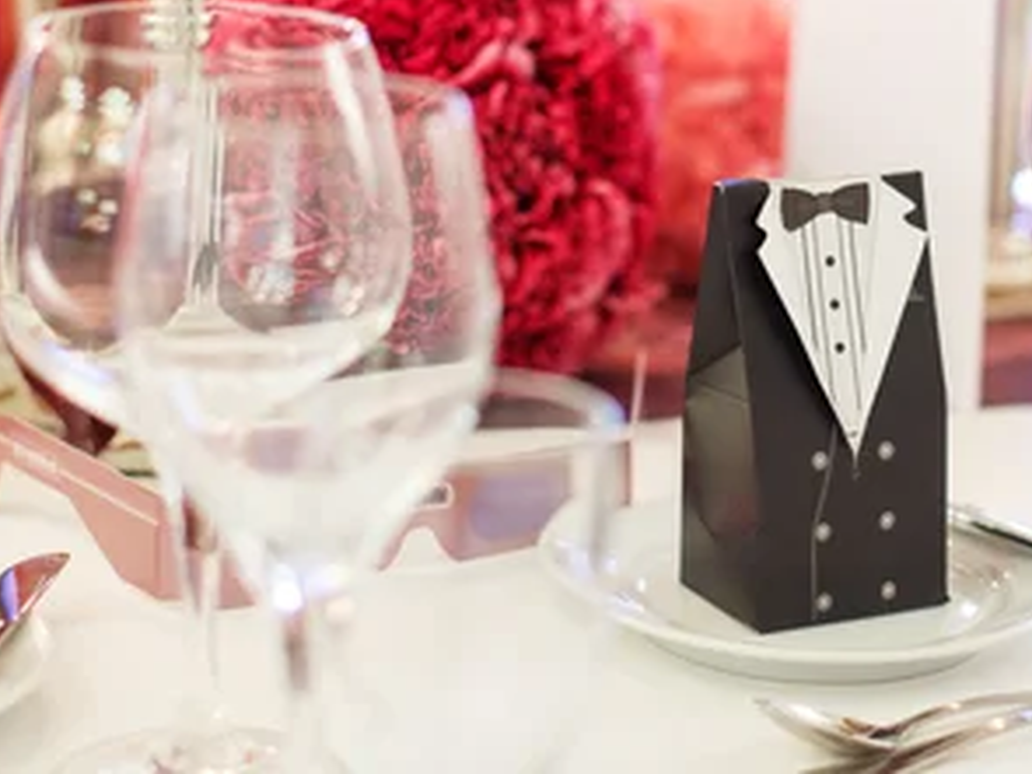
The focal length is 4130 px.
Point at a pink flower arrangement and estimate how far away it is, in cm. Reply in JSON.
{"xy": [516, 89], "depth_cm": 119.4}
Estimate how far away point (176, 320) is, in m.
0.904
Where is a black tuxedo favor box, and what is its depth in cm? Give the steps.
Location: (806, 422)
Endpoints: (813, 625), (820, 194)
Span in the image = sqrt((820 - 813)^2 + (625 - 194)^2) = 431 px
Real span: about 10.9 cm
Distance from the camera = focal length * real span / span in the image = 4130 * 10.9 / 431 = 104.4 cm
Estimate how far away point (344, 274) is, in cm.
94.6
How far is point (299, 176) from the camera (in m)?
0.938
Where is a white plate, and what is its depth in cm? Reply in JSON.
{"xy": [813, 649], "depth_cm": 101.9}
